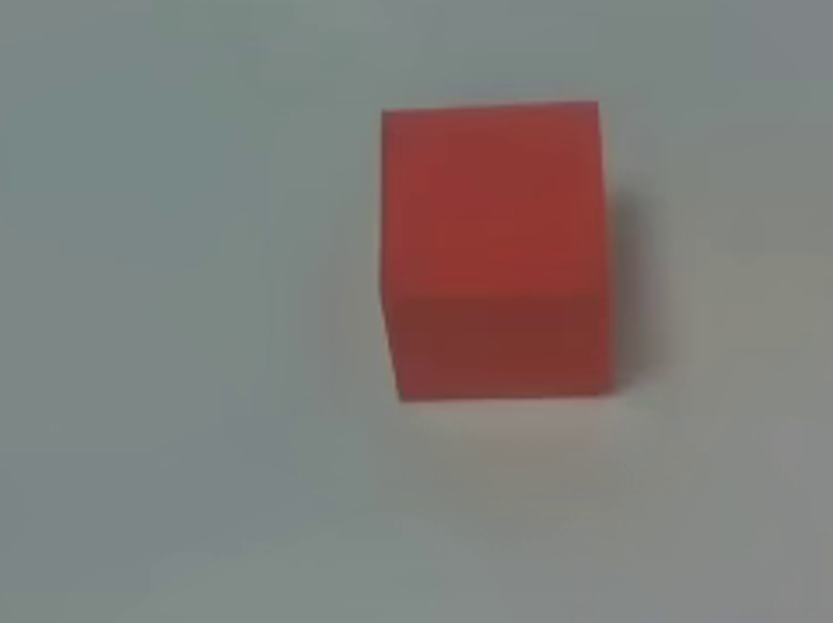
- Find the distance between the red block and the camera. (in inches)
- 14.7 inches
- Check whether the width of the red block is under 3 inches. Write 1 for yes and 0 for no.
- 1
